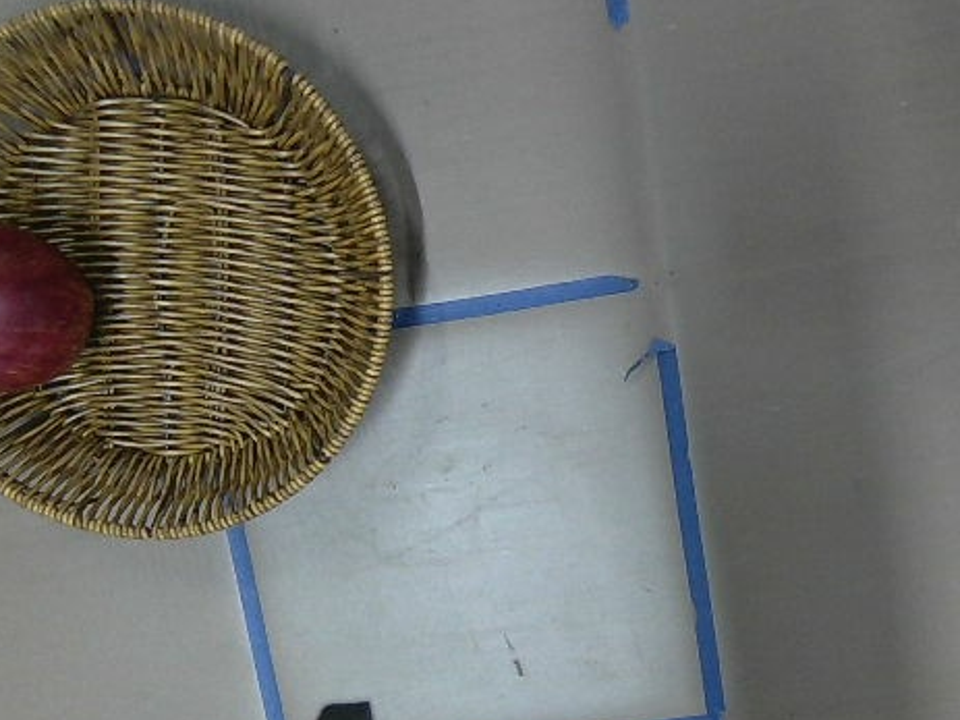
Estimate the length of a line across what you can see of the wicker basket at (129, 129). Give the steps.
True size ≈ 24.3 cm
Edge pixels: (147, 3), (147, 536)
Size in pixels = 536 − 3 = 533 px
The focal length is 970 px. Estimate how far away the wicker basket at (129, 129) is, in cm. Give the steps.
Depth = focal length × true size / size in pixels = 970 × 24.3 / 533 = 44.2 cm
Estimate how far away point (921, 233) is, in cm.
46.2
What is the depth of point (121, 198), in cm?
46.9
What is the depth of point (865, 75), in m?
0.45
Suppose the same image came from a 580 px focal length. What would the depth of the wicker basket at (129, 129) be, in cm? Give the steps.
Depth = focal length × true size / size in pixels = 580 × 24.3 / 533 = 26.4 cm
